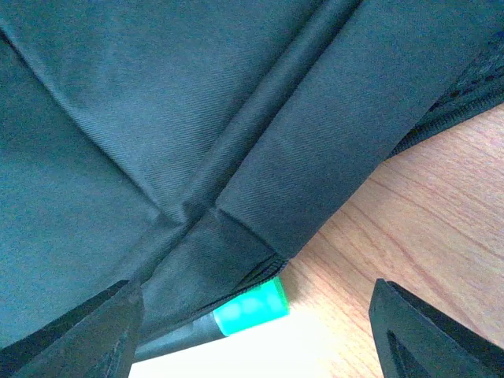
In image space from the wrist cam, does the gripper go up or down toward the green-capped marker seen at [263, 303]?
down

What lateral offset do the fingertips have to make up to be aligned with the green-capped marker seen at [263, 303]? [cm]
0.3 to the right

How much further along its pointing direction must the tool tip go to reach the level of the green-capped marker seen at [263, 303]? [cm] Digits only.
2.4

